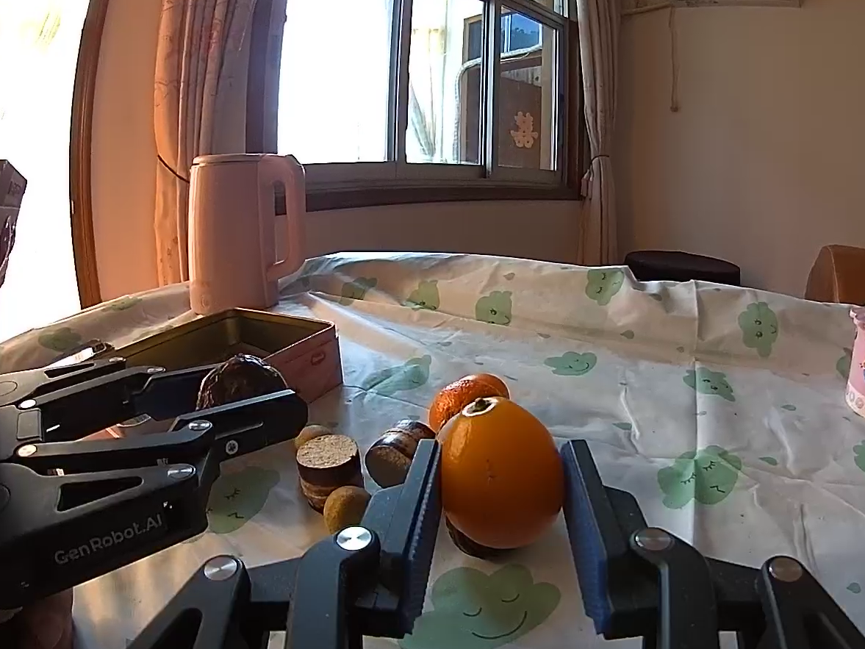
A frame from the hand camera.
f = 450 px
Prompt: In the camera's view, which way would the pink kettle at (234, 262) need to slide to line up with the orange at (499, 457): right or left?
1. left
2. right
Response: 2.

Prompt: After releasing the pink kettle at (234, 262), which way in the camera image should the wrist move to get to the orange at (499, 457), left or right?
1. right
2. left
Response: 1.

Prompt: If objects were handed over in order from the top of the image to the bottom, which of the orange at (499, 457) or the pink kettle at (234, 262) would be handed over last?
1. the orange
2. the pink kettle
Response: 1.

Prompt: Which of the pink kettle at (234, 262) or the orange at (499, 457) would a wiper moving downward from the image's top border reach sooner?
1. the pink kettle
2. the orange
Response: 1.

